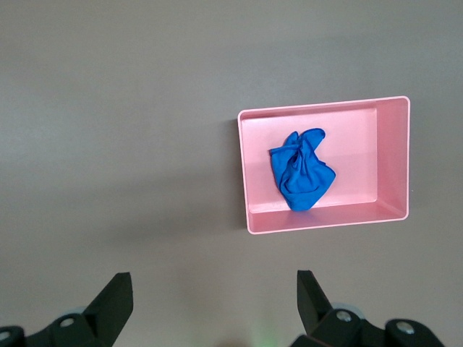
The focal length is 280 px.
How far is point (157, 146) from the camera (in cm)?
61.4
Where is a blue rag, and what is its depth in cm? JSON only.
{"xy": [304, 177], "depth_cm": 60.4}
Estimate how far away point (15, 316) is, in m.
0.680
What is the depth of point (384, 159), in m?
0.602
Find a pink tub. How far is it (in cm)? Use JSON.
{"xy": [364, 146], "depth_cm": 62.2}
